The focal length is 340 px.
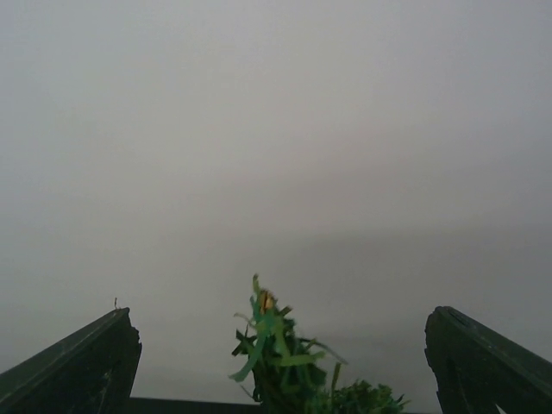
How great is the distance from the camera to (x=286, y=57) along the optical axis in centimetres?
31.1

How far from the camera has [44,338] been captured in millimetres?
553

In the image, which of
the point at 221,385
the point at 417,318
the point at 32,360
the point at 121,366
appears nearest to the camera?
the point at 32,360

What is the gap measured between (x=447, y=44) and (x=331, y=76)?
0.101 m

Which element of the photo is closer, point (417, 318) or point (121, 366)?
point (121, 366)

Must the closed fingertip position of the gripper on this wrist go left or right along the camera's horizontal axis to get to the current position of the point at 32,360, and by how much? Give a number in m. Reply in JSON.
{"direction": "left", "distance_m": 0.048}

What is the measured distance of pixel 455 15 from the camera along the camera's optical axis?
279 mm

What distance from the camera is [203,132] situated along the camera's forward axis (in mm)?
356

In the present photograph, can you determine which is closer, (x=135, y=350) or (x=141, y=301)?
(x=135, y=350)

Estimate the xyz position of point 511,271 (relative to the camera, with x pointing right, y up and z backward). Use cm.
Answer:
(27.8, -7.4, -38.9)

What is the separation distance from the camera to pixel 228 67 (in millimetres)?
323

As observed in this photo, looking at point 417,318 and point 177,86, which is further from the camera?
point 417,318

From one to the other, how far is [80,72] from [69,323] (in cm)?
39.1

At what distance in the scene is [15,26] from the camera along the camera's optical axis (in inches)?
12.90

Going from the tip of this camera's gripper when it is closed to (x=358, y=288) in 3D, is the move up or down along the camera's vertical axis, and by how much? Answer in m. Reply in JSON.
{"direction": "down", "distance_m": 0.068}

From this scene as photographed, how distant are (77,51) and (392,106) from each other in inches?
12.39

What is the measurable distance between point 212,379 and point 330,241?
32.8 cm

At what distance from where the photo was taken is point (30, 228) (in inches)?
17.59

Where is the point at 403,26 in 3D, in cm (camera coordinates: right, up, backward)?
(11.2, 15.6, -28.7)

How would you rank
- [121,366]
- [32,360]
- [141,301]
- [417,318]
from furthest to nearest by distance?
1. [141,301]
2. [417,318]
3. [121,366]
4. [32,360]

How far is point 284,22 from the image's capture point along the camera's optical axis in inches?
11.74

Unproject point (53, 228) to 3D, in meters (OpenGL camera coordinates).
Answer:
(-0.290, -0.026, -0.442)

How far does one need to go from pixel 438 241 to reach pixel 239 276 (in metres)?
0.245

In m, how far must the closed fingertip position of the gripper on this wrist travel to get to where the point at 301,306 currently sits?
0.372

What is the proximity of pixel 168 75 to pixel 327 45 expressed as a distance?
15.6 centimetres

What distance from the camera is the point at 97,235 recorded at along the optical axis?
0.439 metres

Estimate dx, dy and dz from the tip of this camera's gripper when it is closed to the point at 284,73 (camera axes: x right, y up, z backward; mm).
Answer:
(8, 160, -223)
